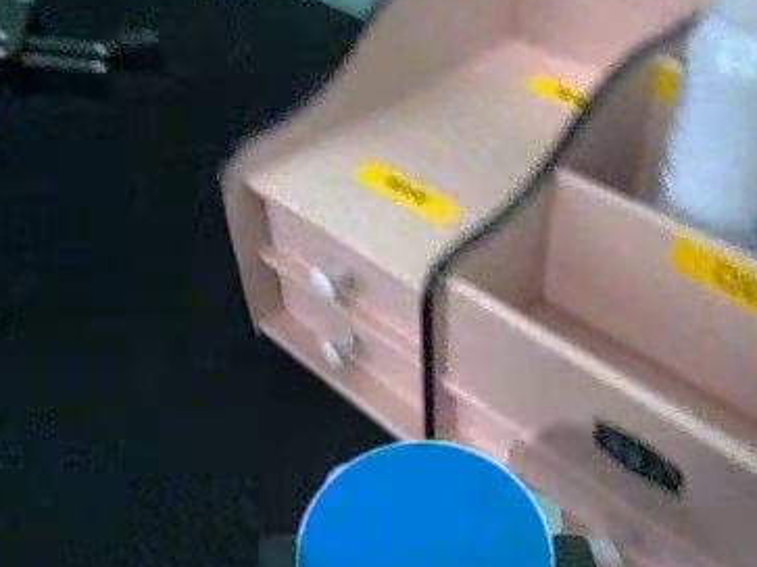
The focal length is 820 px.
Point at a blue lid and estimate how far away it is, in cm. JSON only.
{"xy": [426, 547], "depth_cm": 14.5}
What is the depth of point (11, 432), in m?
0.350
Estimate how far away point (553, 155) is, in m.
0.288
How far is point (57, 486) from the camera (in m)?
0.328
